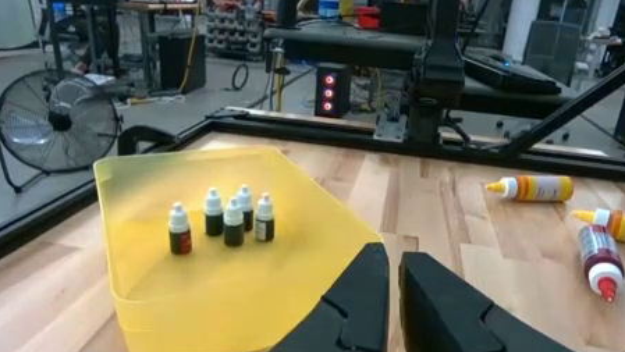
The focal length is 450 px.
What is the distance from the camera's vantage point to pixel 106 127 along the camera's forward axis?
108.32 inches

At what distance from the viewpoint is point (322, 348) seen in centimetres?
5.9

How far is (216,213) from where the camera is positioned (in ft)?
1.775

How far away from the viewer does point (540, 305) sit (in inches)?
17.98

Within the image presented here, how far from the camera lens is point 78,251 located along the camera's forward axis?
20.34 inches

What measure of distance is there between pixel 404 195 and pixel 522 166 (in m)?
0.337

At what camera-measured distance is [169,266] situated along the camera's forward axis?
0.503 m

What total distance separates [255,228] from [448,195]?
31.5 centimetres

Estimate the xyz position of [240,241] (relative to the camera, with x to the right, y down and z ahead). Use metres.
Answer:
(-0.085, 0.078, 0.547)

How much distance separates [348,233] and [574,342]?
0.796 ft

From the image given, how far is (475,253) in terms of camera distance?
1.790 ft

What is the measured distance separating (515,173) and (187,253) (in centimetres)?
63.1

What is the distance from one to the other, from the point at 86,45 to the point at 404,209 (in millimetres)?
4081

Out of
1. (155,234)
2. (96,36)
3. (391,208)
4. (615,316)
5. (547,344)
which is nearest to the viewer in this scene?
(547,344)

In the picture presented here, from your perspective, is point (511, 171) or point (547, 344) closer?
point (547, 344)

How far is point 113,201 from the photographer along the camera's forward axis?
1.695ft

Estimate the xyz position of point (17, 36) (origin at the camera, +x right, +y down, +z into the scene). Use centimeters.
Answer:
(-283.9, -134.5, 466.3)

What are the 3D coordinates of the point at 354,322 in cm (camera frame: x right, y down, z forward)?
(0.6, 2.2, 6.7)

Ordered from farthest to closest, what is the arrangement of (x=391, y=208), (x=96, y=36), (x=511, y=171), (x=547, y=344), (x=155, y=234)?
1. (x=96, y=36)
2. (x=511, y=171)
3. (x=391, y=208)
4. (x=155, y=234)
5. (x=547, y=344)

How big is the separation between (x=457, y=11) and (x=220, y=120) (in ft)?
1.845

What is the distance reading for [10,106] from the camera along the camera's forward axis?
8.598 feet

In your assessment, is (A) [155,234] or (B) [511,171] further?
(B) [511,171]
